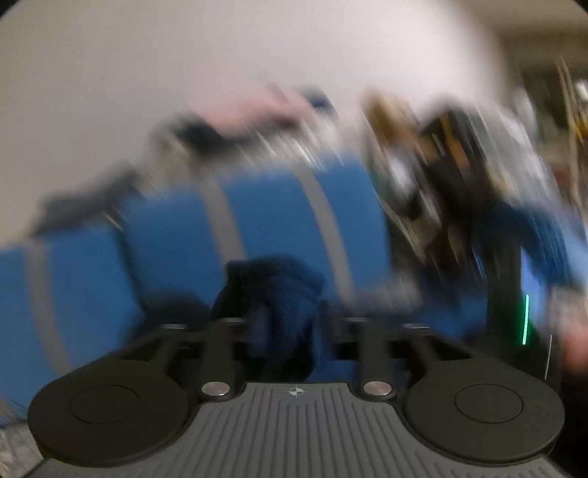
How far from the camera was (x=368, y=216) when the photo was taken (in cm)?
62.0

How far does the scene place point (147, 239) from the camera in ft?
1.382

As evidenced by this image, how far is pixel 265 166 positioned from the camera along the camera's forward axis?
62.5 centimetres

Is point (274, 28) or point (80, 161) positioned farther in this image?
point (274, 28)

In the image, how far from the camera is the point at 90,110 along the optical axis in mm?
528

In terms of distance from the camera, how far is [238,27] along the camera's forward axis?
2.129 ft

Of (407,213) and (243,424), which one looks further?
(407,213)

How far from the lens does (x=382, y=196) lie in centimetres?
67.1

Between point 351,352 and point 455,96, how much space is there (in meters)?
1.437

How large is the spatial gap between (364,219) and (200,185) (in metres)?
0.364

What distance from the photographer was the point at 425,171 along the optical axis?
2.081 feet

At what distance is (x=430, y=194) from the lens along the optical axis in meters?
0.613

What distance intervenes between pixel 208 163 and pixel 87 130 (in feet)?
1.304

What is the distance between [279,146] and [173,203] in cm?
30.4

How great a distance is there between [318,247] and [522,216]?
510mm

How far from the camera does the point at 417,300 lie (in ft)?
1.807

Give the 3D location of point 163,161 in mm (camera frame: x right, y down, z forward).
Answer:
(-285, -182, 525)

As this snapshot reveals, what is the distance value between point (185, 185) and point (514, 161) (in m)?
0.990

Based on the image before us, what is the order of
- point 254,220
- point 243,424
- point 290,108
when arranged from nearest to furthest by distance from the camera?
point 243,424 → point 254,220 → point 290,108

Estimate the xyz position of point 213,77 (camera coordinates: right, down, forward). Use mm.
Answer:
(-237, -487, 660)

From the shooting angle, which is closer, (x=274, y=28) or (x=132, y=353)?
(x=132, y=353)

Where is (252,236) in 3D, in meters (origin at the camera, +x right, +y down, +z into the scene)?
(-0.078, -0.017, 0.498)

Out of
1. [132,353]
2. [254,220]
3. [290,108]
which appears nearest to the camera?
[132,353]
